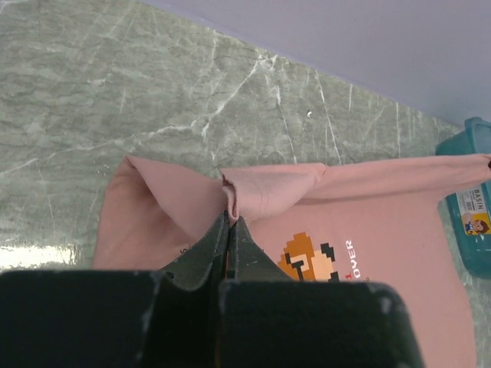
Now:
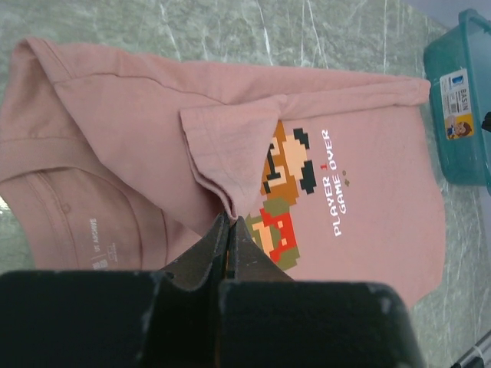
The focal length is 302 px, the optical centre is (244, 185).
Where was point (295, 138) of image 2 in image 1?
[322, 252]
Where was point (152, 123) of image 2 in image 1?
hidden
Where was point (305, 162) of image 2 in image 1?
[332, 274]
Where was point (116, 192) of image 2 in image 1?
hidden
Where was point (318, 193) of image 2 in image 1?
hidden
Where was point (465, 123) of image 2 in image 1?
[482, 221]
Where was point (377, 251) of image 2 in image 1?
hidden
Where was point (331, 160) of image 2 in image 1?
[355, 268]
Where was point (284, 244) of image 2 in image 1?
hidden
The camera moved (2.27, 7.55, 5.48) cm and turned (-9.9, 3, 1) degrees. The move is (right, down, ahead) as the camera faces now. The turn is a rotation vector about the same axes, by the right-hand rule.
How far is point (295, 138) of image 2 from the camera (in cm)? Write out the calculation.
Match in image 1: (322, 252)
Lens distortion: small
With the camera's turn undone = (322, 252) rotated by (9.9, -3, -1) degrees = (304, 197)
Parallax in y = 197 - 138 = 59 px
Pixels from centre = 197 - 185 = 12 px
Depth = (focal length * move down - pixels from centre * move ahead) / parallax = (302 * 7.55 - 12 * 5.48) / 59 = (2280.1 - 65.76) / 59 = 2214.34 / 59 = 37.5 cm
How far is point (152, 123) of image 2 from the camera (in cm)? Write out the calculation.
Match in image 1: hidden, so can't triangulate
Depth by eye ≈ 23.4 cm
